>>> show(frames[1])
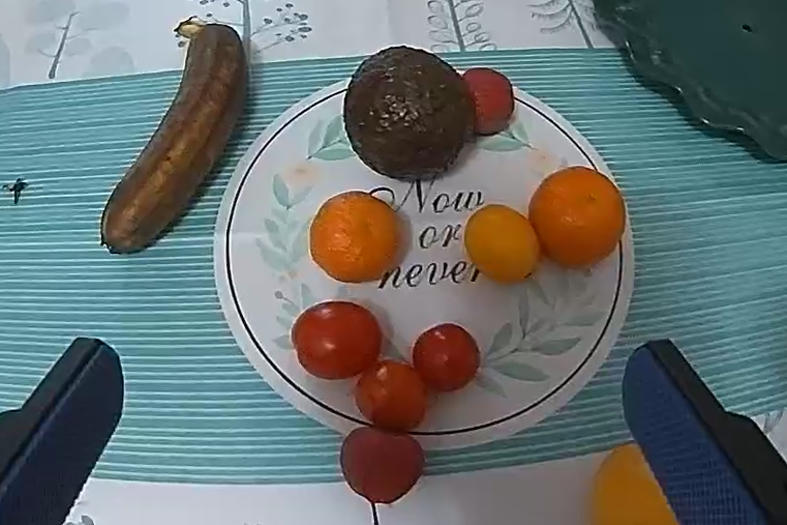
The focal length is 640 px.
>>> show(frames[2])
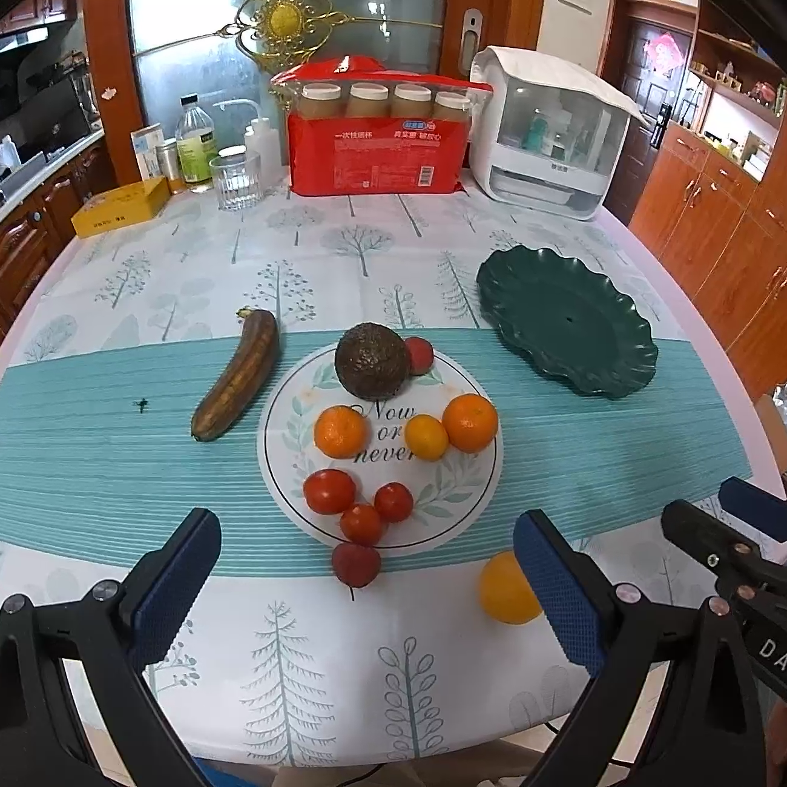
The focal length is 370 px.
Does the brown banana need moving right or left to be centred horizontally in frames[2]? right
